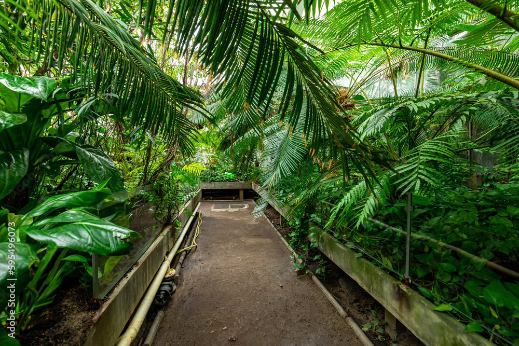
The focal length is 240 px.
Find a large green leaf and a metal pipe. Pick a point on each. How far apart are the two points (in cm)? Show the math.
Large green leaf: pixel (87, 237), depth ≈ 95.6 cm
Metal pipe: pixel (408, 234), depth ≈ 176.0 cm
Difference across the image ≈ 175.2 cm
Depth difference = 176.0 - 95.6 = 80.4 cm
Distance = √(difference across the image² + depth difference²) = √(175.2² + 80.4²) = 192.8 cm
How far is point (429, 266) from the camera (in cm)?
164.7
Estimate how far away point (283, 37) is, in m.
1.03
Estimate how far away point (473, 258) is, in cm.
146.5
